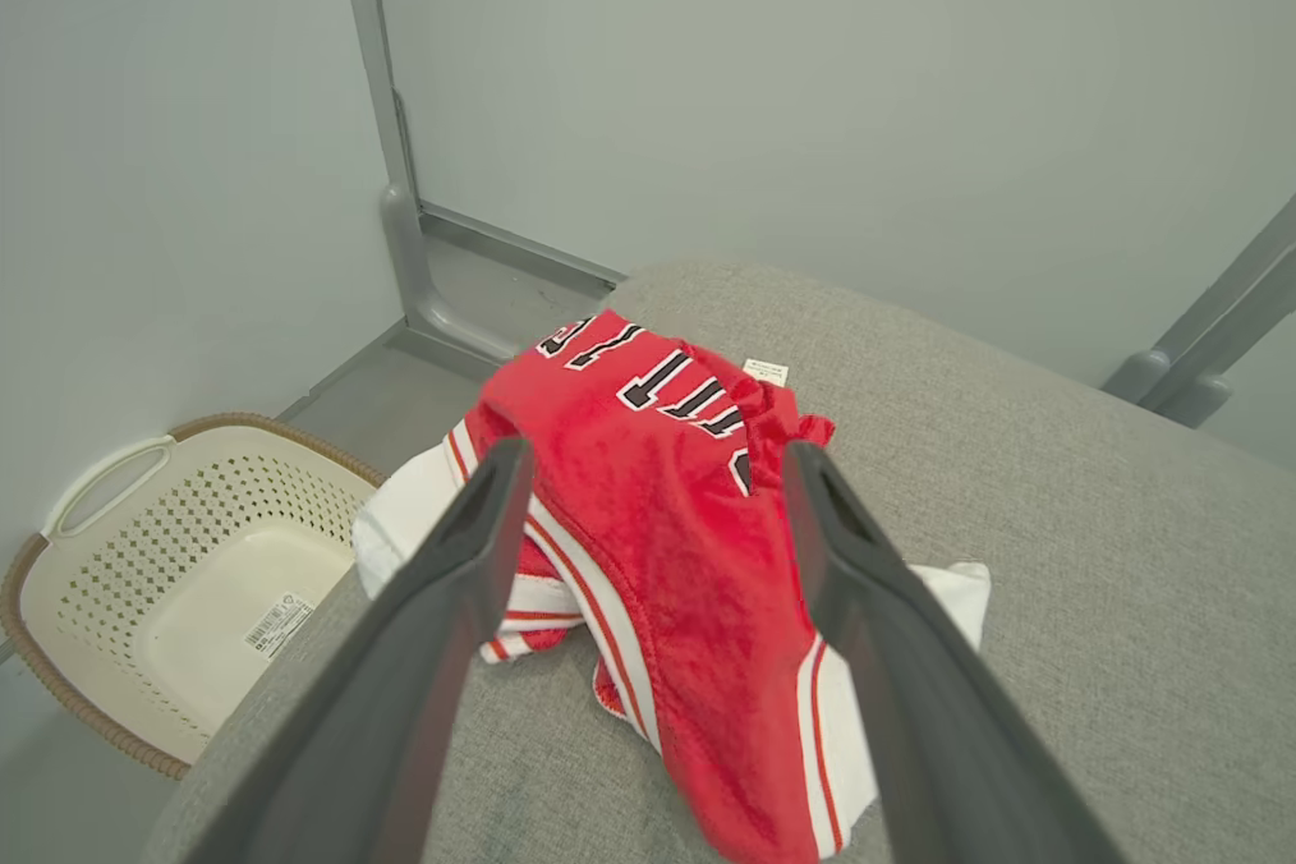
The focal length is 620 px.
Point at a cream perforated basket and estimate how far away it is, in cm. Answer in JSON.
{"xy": [239, 513], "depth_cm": 62.7}
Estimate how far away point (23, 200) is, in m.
0.380
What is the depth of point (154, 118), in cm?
42.7
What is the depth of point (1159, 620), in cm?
28.7
